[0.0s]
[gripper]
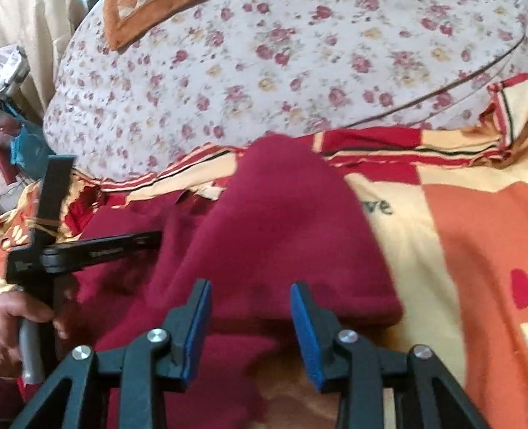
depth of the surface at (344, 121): 318 mm
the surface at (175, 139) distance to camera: 437 mm
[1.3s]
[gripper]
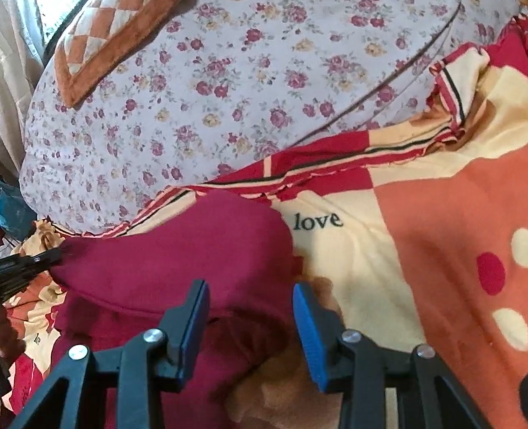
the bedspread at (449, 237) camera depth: 156 mm
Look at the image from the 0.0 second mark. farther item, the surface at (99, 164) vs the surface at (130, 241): The surface at (99, 164)
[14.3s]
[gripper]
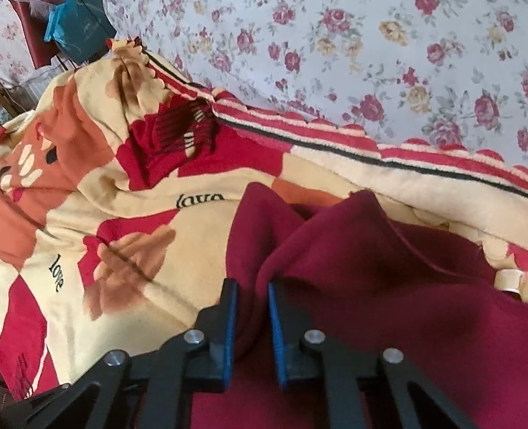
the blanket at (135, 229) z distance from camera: 247 mm
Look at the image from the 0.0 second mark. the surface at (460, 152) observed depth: 243 mm
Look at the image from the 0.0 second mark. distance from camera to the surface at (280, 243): 165 mm
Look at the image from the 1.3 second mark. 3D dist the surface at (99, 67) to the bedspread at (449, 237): 599 mm
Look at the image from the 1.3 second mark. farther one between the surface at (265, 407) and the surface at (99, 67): The surface at (99, 67)
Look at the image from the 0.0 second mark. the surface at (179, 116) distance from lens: 419 mm
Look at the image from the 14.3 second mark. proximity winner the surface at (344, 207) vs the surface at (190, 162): The surface at (344, 207)
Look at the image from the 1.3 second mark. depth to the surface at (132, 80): 384 mm
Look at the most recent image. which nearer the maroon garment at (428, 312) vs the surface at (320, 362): The surface at (320, 362)
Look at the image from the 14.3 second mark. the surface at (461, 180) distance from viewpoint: 170 mm
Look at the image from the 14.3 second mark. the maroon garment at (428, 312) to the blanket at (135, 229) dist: 273 mm
